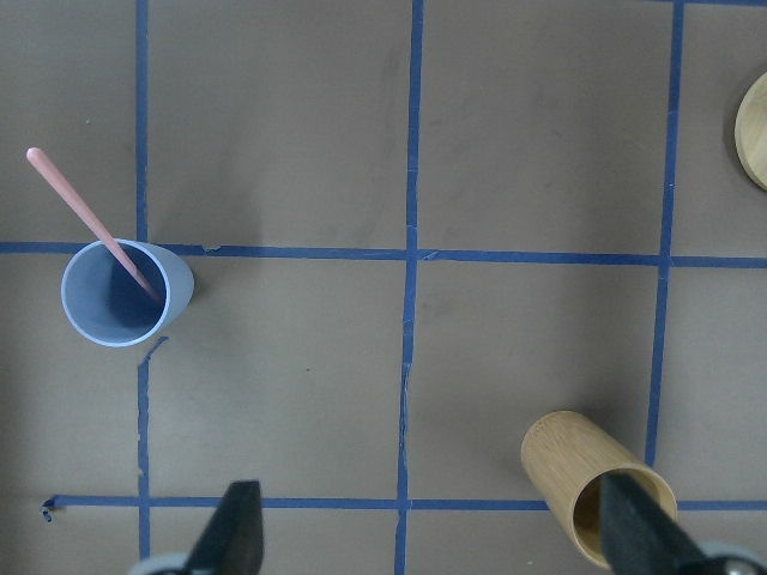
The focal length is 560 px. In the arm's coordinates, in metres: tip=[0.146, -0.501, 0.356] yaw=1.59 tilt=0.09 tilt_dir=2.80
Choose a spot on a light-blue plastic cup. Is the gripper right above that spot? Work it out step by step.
Light-blue plastic cup: pixel (108, 306)
Where the gripper would land: (388, 340)
Gap right in the picture ≈ -0.229 m
Gap up in the picture ≈ 0.040 m
Picture right, in the arm's axes = (cos(yaw), sin(yaw)) = (cos(1.59), sin(1.59)) = (-0.019, 1.000)
Picture up, in the arm's axes = (-sin(yaw), cos(yaw)) = (-1.000, -0.019)
Move = gap right × picture right + gap up × picture up = -0.229 × (-0.019, 1.000) + 0.040 × (-1.000, -0.019) = (-0.036, -0.230) m
Goal = tip + move = (0.146, -0.501) + (-0.036, -0.230) = (0.110, -0.731) m
Distance to move = √((-0.036)² + (-0.230)²) = 0.233 m
Lined up (within 0.02 m)? 0.233 ≥ 0.02, so no
